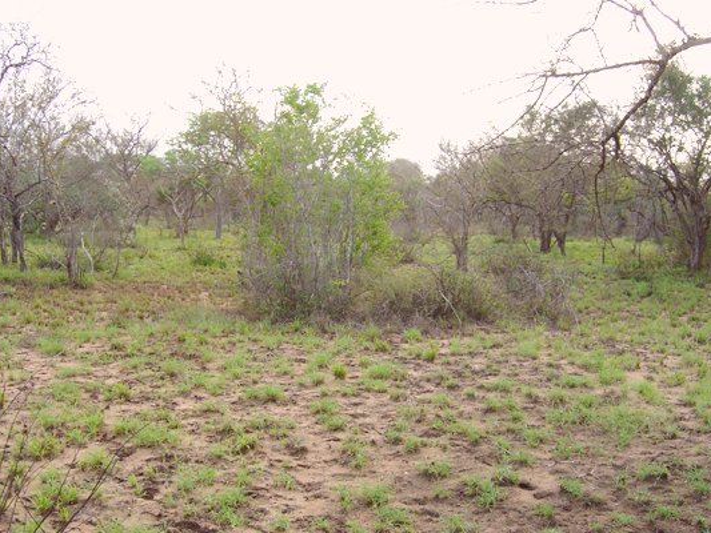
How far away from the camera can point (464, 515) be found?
13.8 feet

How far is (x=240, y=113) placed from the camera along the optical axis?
16950 mm

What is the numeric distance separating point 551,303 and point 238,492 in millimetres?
7837

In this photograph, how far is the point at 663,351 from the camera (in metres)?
8.59

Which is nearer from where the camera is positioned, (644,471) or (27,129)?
(644,471)

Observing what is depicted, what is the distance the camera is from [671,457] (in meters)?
4.99

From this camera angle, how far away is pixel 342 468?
4941 mm

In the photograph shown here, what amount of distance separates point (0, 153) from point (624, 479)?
14.2 metres

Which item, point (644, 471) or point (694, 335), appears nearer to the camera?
point (644, 471)

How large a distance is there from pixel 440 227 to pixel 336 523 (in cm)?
1232

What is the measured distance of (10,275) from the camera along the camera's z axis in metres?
14.5

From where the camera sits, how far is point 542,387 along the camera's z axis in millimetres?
6922

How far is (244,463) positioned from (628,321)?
793 cm

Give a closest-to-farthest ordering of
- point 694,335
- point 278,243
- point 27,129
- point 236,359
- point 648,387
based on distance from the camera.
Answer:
point 648,387, point 236,359, point 694,335, point 278,243, point 27,129

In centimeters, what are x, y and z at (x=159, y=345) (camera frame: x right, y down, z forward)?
(-267, 108, 866)

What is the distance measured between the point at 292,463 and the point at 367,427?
99 cm

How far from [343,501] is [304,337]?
5.04 meters

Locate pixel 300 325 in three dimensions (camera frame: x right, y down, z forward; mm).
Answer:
(-869, 942, 10131)

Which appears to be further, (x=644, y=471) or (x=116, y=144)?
(x=116, y=144)

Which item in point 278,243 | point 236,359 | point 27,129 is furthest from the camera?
point 27,129

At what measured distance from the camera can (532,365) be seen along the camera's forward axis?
788 cm

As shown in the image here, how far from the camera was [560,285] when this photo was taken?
11.4 metres

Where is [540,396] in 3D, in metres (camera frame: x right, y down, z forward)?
(1.90, 1.33, 6.58)
